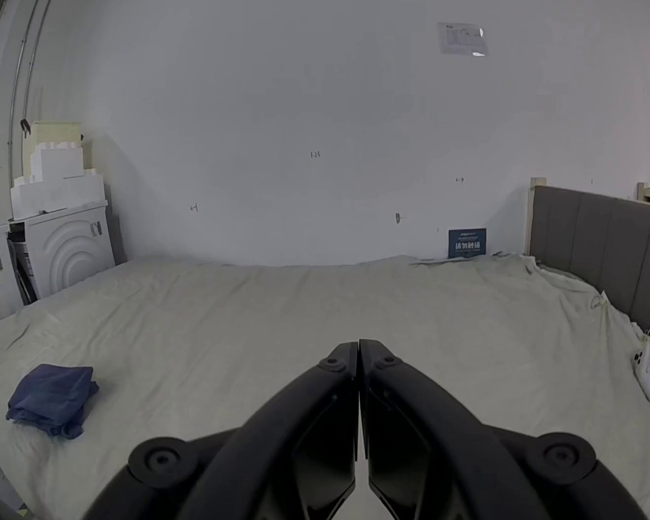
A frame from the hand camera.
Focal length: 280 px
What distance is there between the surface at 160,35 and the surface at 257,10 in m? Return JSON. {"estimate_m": 0.614}
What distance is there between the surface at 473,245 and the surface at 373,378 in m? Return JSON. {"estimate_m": 1.214}
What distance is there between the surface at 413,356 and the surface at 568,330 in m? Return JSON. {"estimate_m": 0.371}
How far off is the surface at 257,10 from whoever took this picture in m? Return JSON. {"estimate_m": 0.933}
